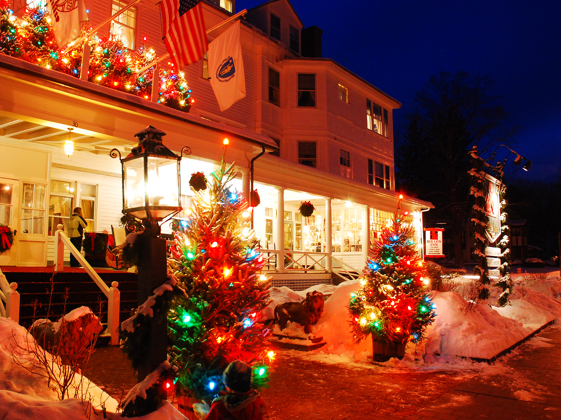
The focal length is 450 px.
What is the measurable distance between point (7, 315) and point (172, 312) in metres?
3.76

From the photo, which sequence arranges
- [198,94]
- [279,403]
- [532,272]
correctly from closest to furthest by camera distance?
[279,403]
[198,94]
[532,272]

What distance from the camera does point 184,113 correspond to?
1140cm

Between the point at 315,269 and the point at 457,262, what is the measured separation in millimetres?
24983

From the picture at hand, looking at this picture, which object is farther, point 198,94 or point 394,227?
point 198,94

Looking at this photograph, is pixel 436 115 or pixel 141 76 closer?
pixel 141 76

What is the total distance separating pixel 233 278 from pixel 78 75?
7.63 meters

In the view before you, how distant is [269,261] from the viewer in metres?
16.5

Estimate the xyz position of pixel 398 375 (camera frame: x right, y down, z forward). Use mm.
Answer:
(1850, 2607, 7160)

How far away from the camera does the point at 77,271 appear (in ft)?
32.9

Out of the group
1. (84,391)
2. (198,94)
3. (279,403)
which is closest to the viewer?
(84,391)

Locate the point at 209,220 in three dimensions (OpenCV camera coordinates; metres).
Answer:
(-0.80, 0.12, 5.05)

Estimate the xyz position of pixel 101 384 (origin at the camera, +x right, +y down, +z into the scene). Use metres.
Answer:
(-2.27, 2.22, 5.62)

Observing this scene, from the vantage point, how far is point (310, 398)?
230 inches

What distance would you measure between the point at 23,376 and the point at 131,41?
12.9 m

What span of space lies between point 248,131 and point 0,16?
6.92 meters

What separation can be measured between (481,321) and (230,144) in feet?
25.9

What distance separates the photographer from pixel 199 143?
1228 cm

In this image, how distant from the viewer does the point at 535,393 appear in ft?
20.7

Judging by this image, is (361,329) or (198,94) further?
(198,94)

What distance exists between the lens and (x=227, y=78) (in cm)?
1138

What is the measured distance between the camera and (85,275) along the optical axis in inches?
380

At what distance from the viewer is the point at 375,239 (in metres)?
9.09
